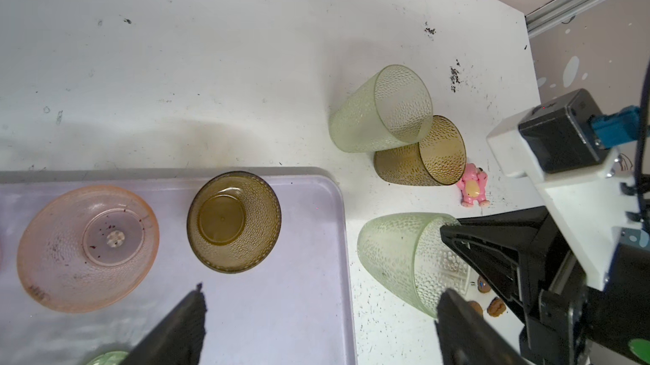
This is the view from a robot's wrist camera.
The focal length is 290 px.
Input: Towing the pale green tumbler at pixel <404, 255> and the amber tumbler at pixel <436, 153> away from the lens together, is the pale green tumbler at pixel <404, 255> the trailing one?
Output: yes
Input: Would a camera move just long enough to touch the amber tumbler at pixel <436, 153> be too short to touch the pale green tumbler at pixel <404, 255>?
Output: no
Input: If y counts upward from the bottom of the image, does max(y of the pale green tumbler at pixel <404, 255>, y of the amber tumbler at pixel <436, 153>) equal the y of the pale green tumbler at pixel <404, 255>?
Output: no
